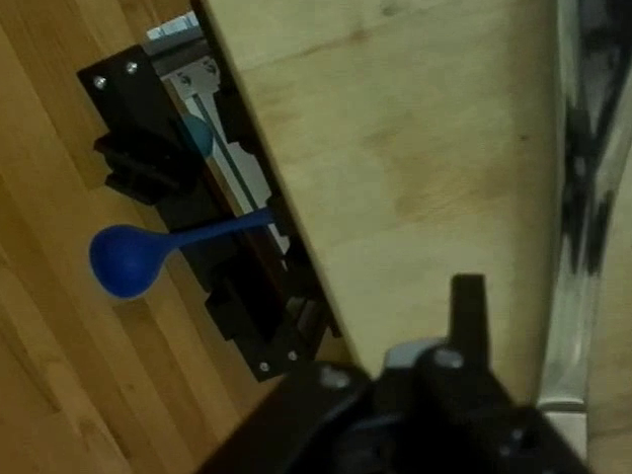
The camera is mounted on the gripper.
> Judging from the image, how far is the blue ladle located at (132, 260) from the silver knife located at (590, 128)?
~30.0 in
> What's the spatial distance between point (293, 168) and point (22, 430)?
~52.5 in
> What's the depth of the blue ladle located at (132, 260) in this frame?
~34.6 in
